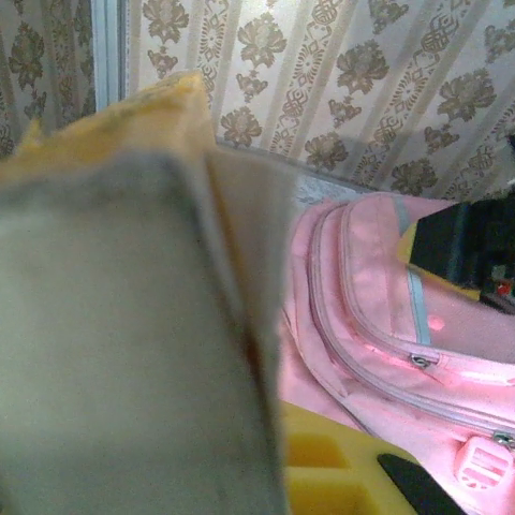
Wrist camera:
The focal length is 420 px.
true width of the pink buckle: 3.4 centimetres
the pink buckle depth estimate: 30.6 centimetres
